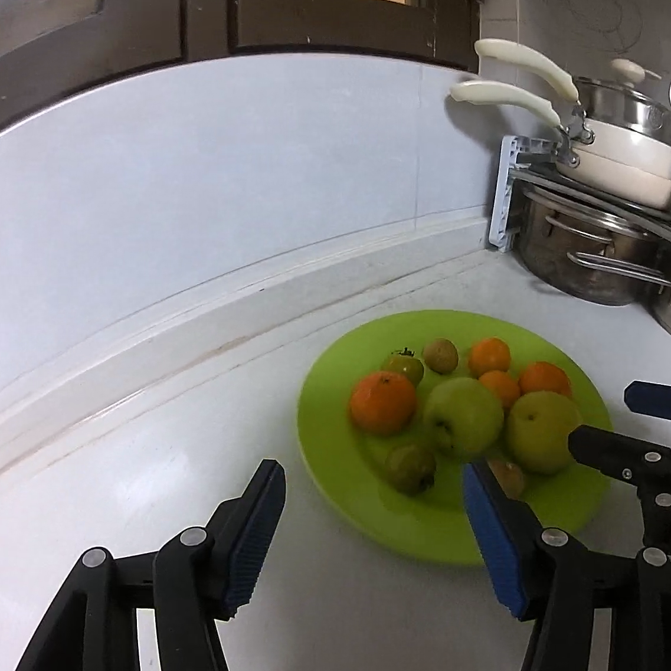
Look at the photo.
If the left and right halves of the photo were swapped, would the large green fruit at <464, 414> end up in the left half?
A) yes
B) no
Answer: A
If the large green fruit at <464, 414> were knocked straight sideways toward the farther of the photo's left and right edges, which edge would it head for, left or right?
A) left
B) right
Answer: A
